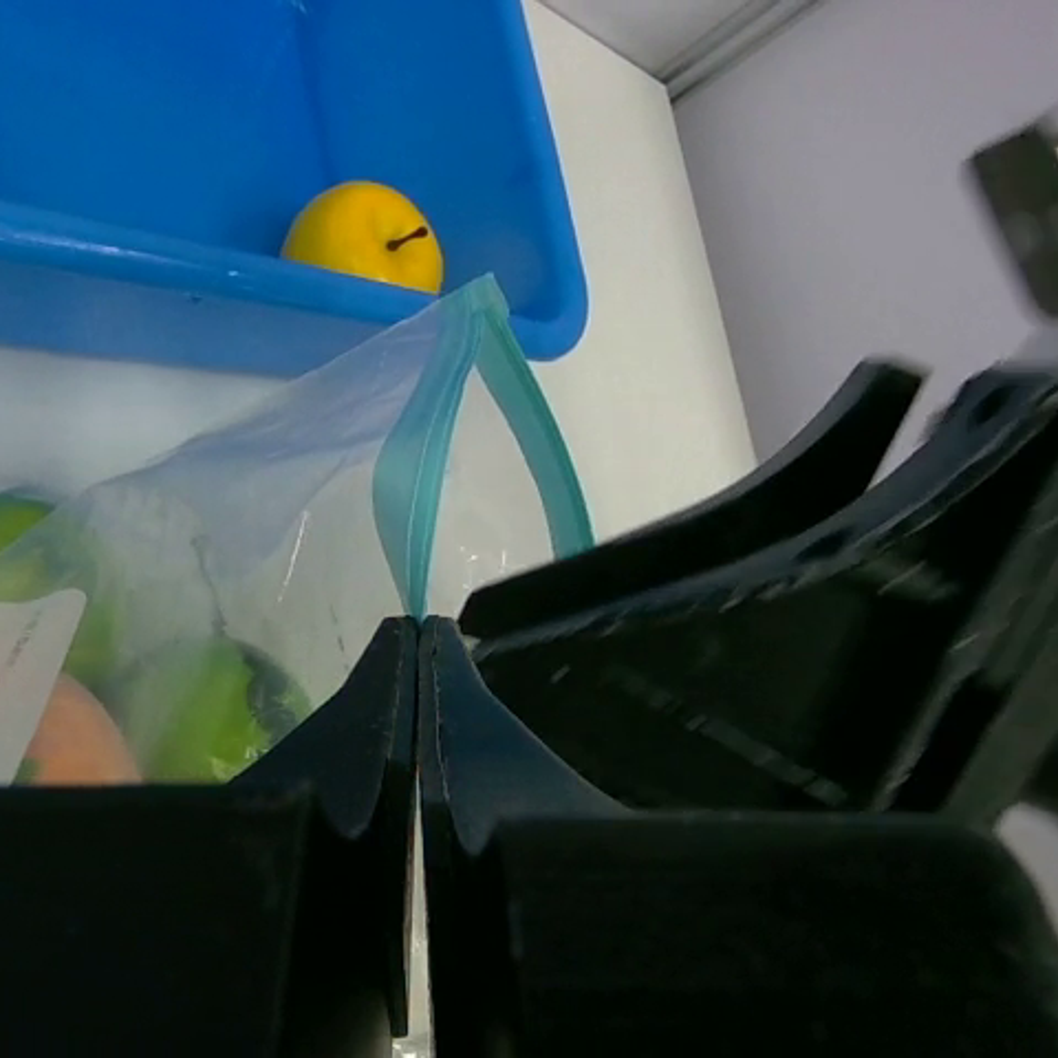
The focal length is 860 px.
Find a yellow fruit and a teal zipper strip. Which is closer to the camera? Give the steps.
Yellow fruit: at (362, 234), depth ≈ 38.7 cm
Teal zipper strip: at (413, 497), depth ≈ 16.9 cm
Comparison: 16.9 < 38.7
Answer: teal zipper strip
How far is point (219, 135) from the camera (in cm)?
44.0
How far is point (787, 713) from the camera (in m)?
0.15
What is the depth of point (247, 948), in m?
0.03
